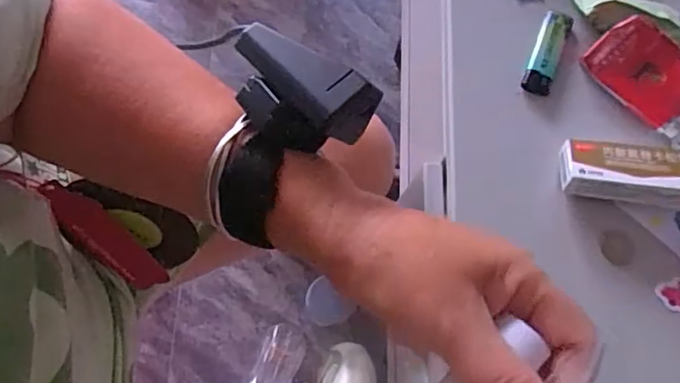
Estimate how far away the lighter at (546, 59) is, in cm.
44.3
